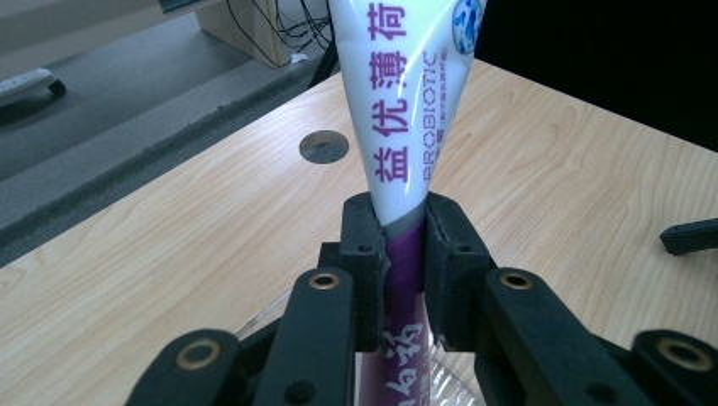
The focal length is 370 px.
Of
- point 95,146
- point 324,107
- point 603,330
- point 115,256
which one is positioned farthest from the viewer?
point 95,146

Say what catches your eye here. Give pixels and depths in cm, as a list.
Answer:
- tube (407, 127): 8.6 cm

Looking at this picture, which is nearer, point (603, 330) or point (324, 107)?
point (603, 330)

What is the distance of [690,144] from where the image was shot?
360mm

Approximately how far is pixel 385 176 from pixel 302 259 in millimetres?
204

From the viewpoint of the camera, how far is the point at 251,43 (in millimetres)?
1571

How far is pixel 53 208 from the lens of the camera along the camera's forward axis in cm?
109.7

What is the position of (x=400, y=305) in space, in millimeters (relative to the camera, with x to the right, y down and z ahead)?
(10, 26, 93)

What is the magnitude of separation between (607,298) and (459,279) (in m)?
0.244

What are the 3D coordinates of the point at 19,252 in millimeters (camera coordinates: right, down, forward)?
(-939, 137, 1008)

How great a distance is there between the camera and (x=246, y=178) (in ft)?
1.103

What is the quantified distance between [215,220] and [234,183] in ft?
0.139

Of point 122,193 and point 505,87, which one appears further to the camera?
point 122,193

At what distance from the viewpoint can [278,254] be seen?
0.933ft

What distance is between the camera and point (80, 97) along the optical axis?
4.762 ft

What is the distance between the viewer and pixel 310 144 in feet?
1.235

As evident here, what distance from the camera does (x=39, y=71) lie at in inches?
55.22

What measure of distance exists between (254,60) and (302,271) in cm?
155.8
